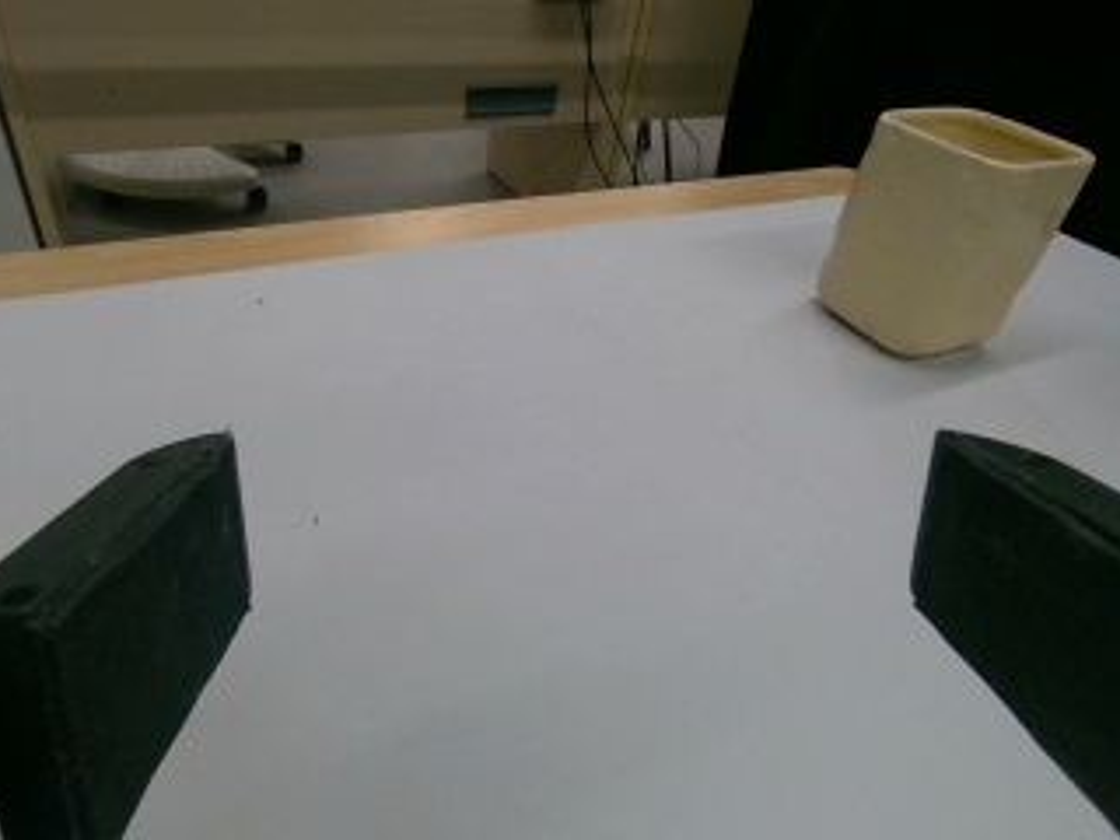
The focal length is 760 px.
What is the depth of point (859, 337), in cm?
42.2
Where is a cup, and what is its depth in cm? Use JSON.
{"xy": [946, 225], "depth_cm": 36.0}
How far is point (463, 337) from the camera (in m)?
0.384
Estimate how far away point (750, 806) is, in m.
0.208
